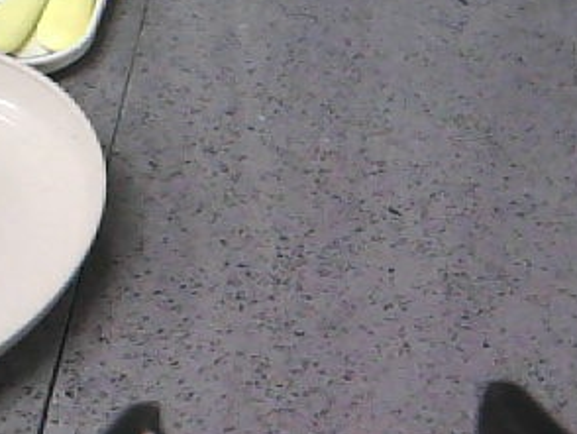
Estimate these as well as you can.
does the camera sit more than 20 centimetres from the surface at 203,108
Yes
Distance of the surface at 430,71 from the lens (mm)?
It's roughly 478 millimetres from the lens.
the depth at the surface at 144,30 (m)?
Roughly 0.486 metres from the viewpoint.
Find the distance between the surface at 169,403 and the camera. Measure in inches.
13.1 inches from the camera.
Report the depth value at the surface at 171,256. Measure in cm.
Looks like 38.1 centimetres.
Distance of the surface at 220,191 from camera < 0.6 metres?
Yes
